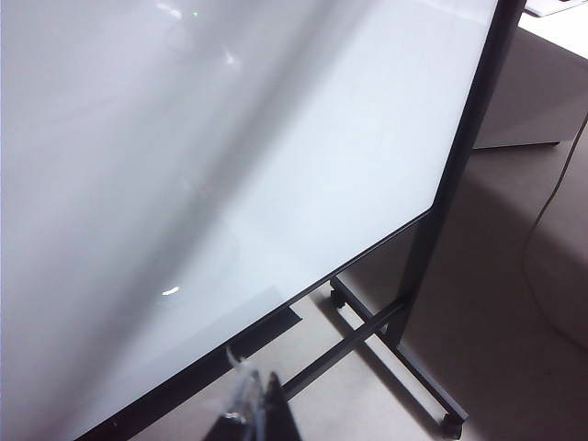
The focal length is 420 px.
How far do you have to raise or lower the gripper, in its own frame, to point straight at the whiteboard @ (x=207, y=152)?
down: 1.5 inches
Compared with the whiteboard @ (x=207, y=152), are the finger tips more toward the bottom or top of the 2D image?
bottom
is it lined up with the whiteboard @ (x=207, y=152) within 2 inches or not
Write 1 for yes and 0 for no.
0
